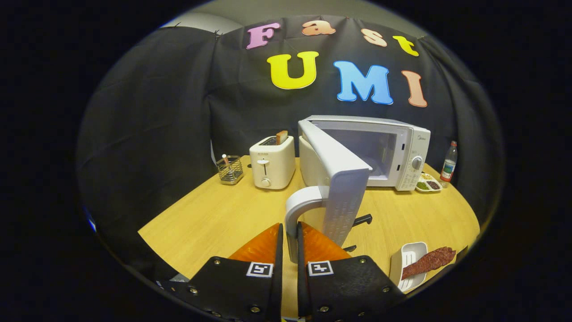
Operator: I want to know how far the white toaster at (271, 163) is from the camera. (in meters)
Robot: Looking through the camera, the white toaster at (271, 163) is about 0.456 meters away.
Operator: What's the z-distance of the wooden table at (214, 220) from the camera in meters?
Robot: In camera coordinates, the wooden table at (214, 220) has a depth of 0.355 meters.
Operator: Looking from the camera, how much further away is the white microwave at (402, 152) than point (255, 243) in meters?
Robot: From the viewpoint, the white microwave at (402, 152) is farther than point (255, 243) by approximately 0.239 meters.
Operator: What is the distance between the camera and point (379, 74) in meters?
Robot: The distance from the camera to point (379, 74) is 0.556 meters.
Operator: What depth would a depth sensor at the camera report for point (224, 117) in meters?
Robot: In camera coordinates, point (224, 117) has a depth of 0.866 meters.
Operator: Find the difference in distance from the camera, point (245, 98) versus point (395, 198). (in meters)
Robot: Point (245, 98) sits deeper in the scene than point (395, 198), by 0.427 meters.
